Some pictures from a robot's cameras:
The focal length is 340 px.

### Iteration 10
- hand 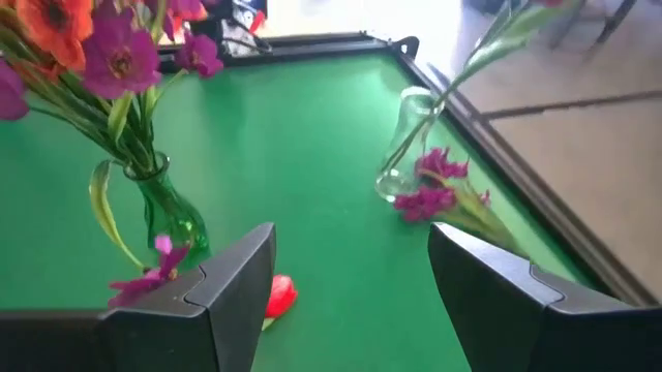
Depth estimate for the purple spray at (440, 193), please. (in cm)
40.3
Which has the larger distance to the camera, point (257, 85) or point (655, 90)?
point (655, 90)

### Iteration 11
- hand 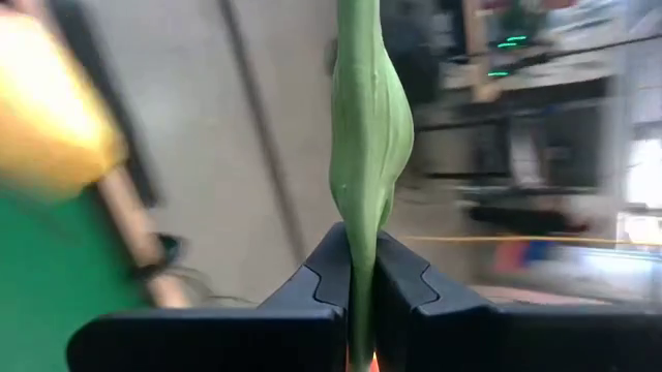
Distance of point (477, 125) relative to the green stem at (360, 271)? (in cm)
313.2
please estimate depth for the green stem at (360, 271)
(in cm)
8.0
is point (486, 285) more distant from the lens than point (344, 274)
yes
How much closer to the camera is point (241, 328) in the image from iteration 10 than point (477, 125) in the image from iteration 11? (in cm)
281.9

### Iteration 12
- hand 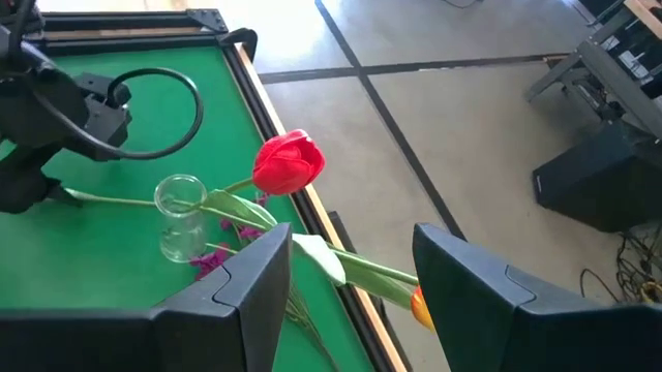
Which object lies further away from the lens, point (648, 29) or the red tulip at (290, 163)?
point (648, 29)
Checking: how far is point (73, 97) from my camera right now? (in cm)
26.7
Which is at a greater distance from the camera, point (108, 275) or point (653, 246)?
point (653, 246)
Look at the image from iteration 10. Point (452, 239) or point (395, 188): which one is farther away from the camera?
point (395, 188)
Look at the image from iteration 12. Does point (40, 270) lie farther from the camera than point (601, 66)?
no
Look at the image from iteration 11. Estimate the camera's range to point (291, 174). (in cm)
188.5
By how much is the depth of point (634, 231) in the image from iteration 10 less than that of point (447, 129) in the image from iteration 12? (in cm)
50.1
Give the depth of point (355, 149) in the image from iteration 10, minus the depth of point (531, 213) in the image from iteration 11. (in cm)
-287.1
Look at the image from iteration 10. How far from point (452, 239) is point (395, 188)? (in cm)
36.5
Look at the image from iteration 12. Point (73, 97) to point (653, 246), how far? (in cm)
304.7
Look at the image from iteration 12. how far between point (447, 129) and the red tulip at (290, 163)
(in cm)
204.2
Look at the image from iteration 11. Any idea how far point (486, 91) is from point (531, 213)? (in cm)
168.1
